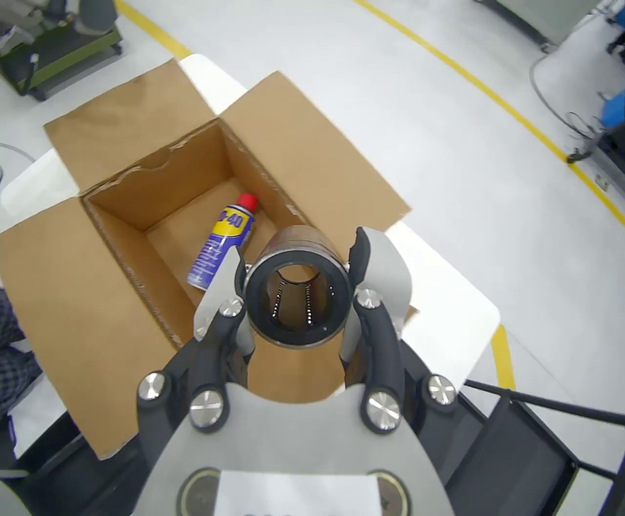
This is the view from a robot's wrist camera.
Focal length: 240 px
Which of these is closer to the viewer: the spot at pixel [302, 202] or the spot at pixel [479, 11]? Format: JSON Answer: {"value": "spot at pixel [302, 202]"}
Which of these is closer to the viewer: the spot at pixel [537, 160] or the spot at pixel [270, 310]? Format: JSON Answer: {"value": "spot at pixel [270, 310]"}
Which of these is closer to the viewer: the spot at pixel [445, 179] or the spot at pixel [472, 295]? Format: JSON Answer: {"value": "spot at pixel [472, 295]"}
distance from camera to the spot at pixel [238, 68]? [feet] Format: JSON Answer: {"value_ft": 4.7}
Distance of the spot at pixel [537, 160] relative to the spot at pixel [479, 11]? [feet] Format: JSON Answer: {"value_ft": 6.0}
